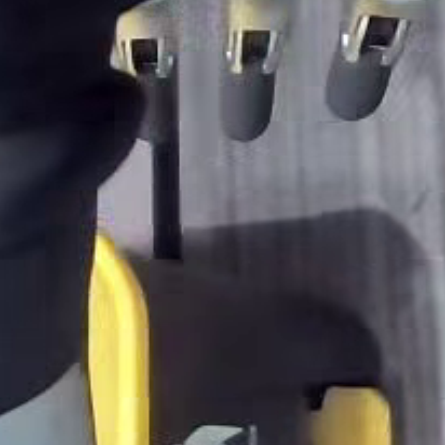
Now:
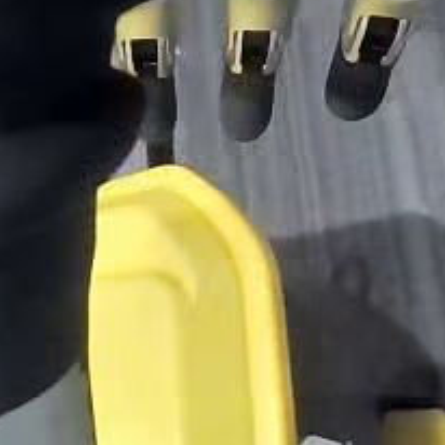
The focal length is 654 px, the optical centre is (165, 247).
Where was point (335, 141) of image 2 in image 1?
[316, 140]
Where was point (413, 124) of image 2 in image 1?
[381, 125]
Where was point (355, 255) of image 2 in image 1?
[322, 245]
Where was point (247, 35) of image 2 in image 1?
on the gripper
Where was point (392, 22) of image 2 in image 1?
on the gripper
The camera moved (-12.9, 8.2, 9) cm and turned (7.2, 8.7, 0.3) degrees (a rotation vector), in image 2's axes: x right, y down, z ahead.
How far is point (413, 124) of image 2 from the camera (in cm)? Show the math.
In image 1: (381, 125)
Lens distortion: small
With the camera's turn undone = (381, 125) rotated by (-7.2, -8.7, -0.3) degrees = (272, 211)
Shift in x = 272 - 413 = -141 px
Pixels from centre = 272 - 165 = 107 px
Depth = (focal length * move right - pixels from centre * move ahead) / shift = (654 * (-12.9) - 107 * 9) / (-141) = (-8436.6 - 963) / (-141) = -9399.6 / (-141) = 66.7 cm
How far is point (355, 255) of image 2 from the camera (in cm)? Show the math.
In image 1: (322, 245)
Lens distortion: small
With the camera's turn undone = (322, 245) rotated by (-7.2, -8.7, -0.3) degrees = (221, 326)
Shift in x = 221 - 355 = -134 px
Pixels from centre = 221 - 165 = 56 px
Depth = (focal length * move right - pixels from centre * move ahead) / shift = (654 * (-12.9) - 56 * 9) / (-134) = (-8436.6 - 504) / (-134) = -8940.6 / (-134) = 66.7 cm
